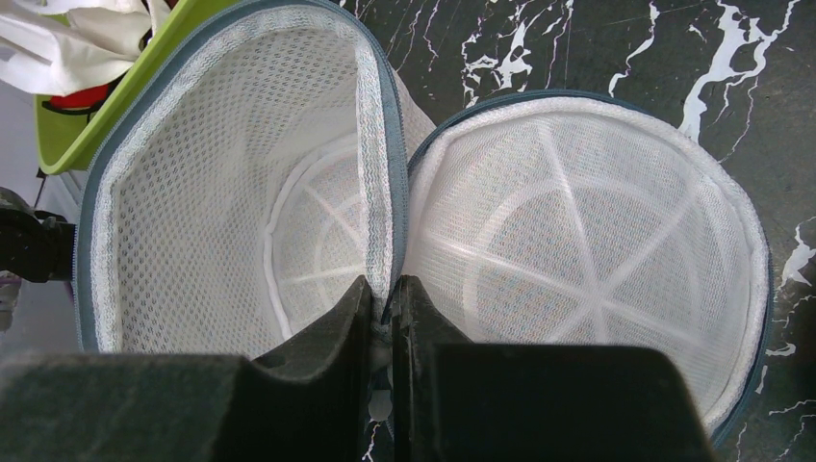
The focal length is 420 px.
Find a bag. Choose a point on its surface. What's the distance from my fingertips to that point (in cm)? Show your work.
Where the fingertips would meet: at (385, 283), depth ≈ 14.9 cm
Bag: at (573, 233), depth ≈ 16.7 cm
Ahead = object depth − fingertip depth = 16.7 − 14.9 = 1.8 cm
Right of the fingertips ≈ 7.4 cm
Down from the fingertips ≈ -1.8 cm
Straight-line distance = √(ahead² + right² + down²) = √(1.8² + 7.4² + (-1.8)²) = 7.8 cm
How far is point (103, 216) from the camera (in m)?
0.17
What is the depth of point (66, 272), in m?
0.42
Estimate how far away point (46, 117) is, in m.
0.46
